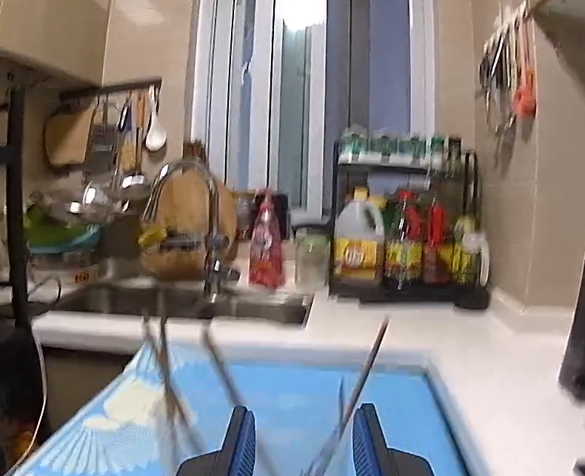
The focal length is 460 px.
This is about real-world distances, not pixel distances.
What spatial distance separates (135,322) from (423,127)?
3.374 feet

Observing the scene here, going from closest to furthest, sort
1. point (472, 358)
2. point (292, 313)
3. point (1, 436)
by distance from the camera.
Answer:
point (472, 358), point (1, 436), point (292, 313)

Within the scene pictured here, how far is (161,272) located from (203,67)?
69.6cm

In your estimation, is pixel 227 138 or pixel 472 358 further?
pixel 227 138

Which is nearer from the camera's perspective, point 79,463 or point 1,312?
point 79,463

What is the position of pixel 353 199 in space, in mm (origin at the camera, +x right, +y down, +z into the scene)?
(163, -104, 1217)

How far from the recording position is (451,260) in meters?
1.179

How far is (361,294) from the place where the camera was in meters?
1.148

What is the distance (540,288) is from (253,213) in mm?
834

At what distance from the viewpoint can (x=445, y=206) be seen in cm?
125.7

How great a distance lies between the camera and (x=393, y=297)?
1.140 m

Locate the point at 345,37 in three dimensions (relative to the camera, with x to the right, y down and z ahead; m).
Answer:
(0.169, -0.671, 1.404)

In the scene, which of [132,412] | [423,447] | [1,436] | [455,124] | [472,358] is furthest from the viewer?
[455,124]

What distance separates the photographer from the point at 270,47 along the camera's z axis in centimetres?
144.8

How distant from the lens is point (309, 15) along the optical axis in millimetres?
1417

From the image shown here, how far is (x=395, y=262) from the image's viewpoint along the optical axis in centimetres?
116.9

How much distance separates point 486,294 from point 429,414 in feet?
1.747

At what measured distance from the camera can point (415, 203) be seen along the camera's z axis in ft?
3.922

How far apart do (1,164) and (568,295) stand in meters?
1.183

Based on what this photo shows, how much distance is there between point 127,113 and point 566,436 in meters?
1.436

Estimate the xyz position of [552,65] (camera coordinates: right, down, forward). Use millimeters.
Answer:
(538, -386, 803)

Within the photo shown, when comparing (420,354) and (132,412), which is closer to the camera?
(132,412)

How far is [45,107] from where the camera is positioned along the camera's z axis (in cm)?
137.6
